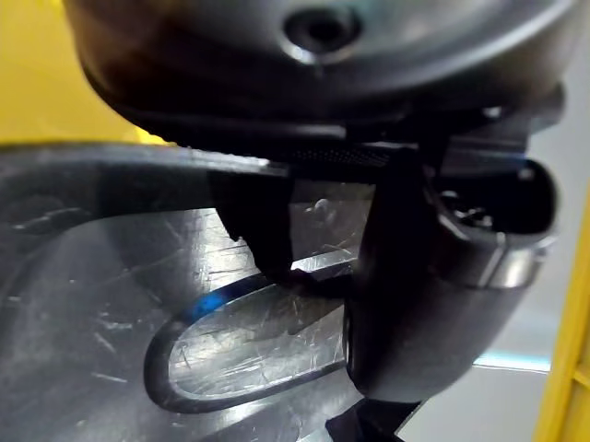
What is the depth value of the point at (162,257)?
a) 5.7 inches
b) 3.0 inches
b
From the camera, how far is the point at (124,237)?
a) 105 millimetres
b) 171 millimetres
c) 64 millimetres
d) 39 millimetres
c
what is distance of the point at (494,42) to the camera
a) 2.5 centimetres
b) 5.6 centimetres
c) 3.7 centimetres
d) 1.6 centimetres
c
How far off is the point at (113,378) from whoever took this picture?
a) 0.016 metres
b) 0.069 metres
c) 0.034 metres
b
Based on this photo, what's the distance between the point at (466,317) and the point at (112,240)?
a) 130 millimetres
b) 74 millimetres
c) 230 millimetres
b
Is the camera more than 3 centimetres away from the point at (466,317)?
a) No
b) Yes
b
